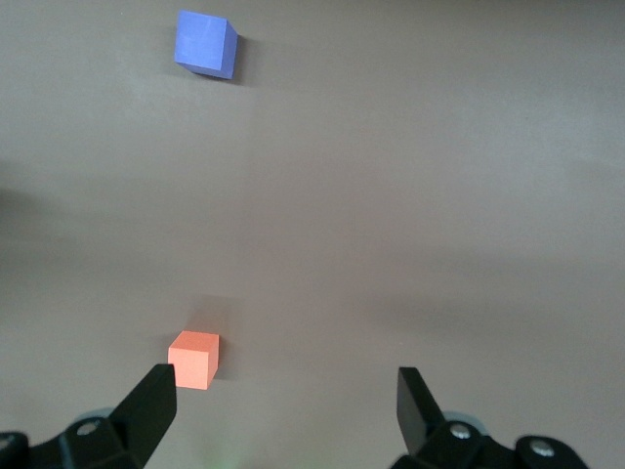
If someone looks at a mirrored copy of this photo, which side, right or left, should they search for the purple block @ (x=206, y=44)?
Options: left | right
right

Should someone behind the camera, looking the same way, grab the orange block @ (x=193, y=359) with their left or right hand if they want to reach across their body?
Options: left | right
right

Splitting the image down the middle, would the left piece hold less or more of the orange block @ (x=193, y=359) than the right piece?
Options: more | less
more

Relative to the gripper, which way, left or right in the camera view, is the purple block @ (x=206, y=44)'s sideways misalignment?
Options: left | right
left

